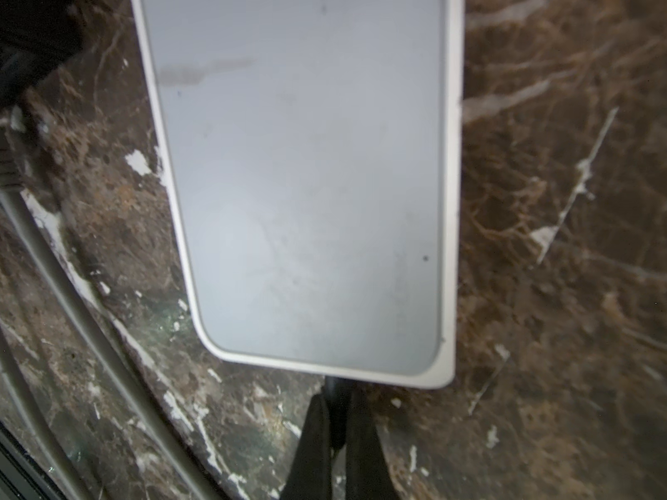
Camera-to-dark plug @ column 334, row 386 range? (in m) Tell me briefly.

Roughly 0.086 m.

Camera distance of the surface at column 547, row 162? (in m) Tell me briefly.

Roughly 0.065 m from the viewpoint.

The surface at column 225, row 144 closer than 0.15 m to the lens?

Yes.

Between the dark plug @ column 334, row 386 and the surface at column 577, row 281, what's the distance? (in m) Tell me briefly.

About 0.070 m, straight-line.

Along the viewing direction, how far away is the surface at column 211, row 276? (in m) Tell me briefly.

0.080 m.

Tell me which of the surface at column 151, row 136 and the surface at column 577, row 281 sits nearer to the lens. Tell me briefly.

Going with the surface at column 577, row 281.

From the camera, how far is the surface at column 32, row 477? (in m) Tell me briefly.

About 0.189 m from the camera.

